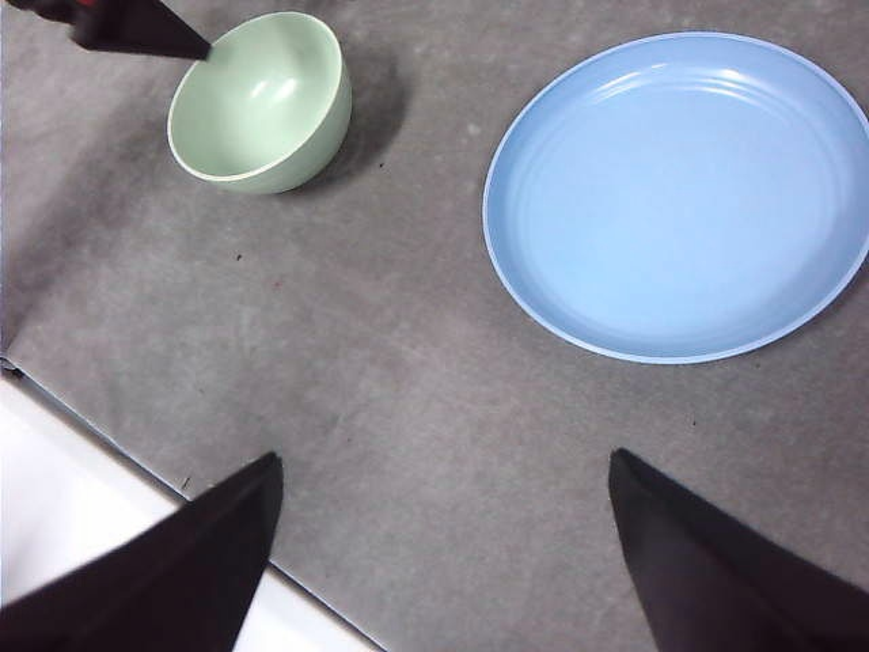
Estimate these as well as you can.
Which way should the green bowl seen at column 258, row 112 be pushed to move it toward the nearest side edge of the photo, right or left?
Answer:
left
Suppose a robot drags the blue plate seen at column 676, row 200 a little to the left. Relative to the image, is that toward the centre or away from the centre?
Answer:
toward the centre
